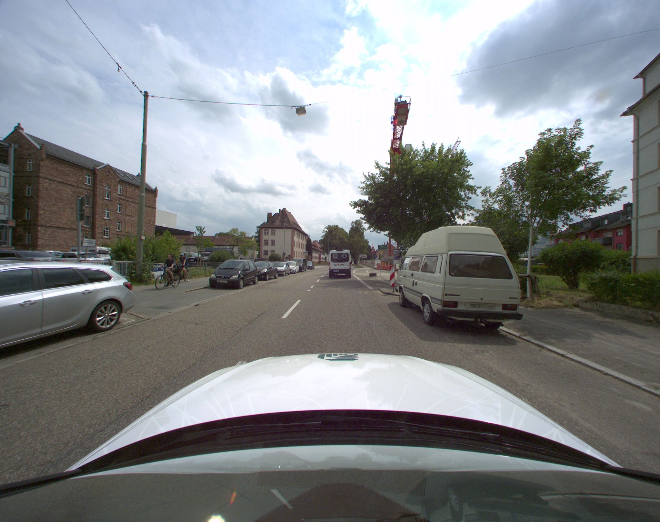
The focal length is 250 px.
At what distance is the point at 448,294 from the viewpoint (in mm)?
5036

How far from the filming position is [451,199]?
55.2 feet

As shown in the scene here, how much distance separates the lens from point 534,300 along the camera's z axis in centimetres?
910

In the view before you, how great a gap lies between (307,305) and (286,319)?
212 centimetres

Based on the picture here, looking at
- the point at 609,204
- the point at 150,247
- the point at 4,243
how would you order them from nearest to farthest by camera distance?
the point at 609,204, the point at 150,247, the point at 4,243

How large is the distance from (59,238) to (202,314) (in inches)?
2189

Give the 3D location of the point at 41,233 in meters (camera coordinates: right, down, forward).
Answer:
(-47.13, -4.10, 39.66)

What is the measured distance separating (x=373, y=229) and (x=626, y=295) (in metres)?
15.4

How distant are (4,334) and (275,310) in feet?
17.0

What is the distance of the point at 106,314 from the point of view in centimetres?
535

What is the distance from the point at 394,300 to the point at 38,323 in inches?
369

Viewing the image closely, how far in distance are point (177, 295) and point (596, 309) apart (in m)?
15.1

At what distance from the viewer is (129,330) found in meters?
5.51

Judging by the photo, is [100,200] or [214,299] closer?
[214,299]

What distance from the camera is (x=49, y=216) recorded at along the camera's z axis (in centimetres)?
4064

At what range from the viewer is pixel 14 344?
155 inches

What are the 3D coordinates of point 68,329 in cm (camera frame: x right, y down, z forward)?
(-501, 129, 464)

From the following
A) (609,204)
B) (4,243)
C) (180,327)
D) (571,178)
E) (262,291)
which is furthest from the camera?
(4,243)

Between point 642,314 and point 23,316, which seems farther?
point 642,314

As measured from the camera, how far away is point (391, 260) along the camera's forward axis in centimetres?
5480

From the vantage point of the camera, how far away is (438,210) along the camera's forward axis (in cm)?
1709

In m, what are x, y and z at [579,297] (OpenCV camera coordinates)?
(8.45, 1.27, 8.51)

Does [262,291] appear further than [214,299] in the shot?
Yes
